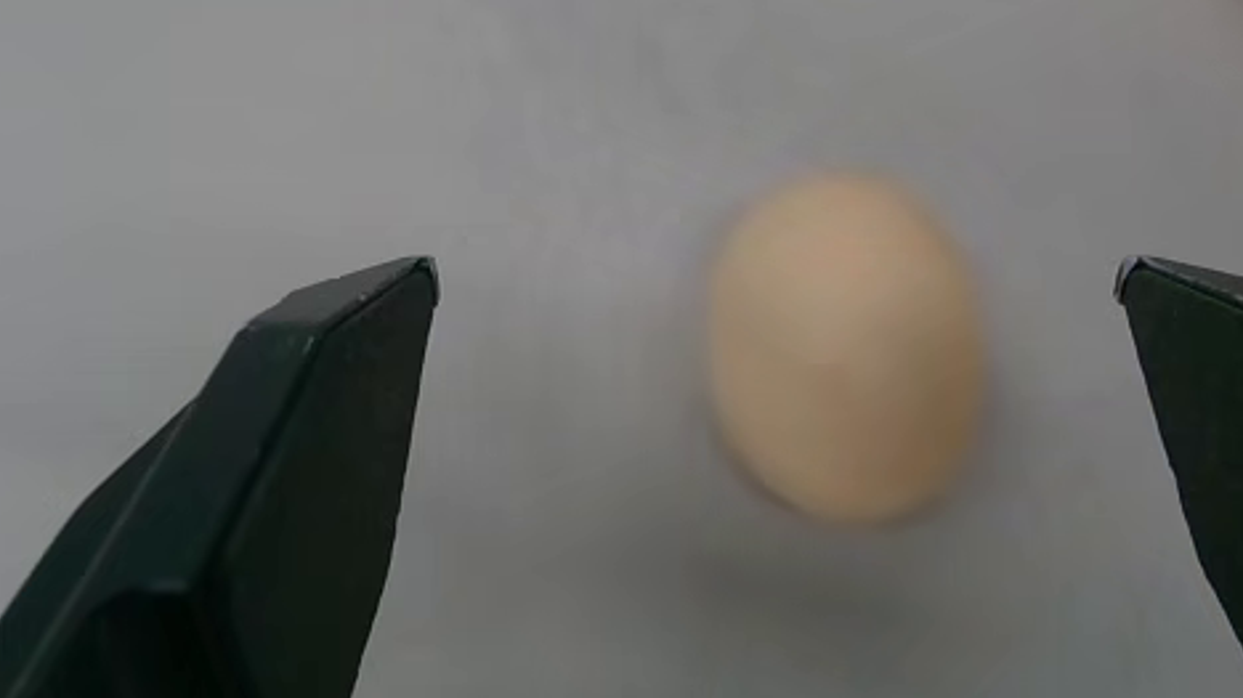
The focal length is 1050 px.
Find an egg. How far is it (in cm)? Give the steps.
Pixel: (845, 349)
Opposite edges: (845, 173), (845, 521)
Apparent size = 521 - 173 = 348 px
Physical size ≈ 5.1 cm
Distance = focal length · physical size / apparent size = 1050 · 5.1 / 348 = 15.4 cm
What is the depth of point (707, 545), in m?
0.157
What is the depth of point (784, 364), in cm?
13.9
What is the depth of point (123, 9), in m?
0.203
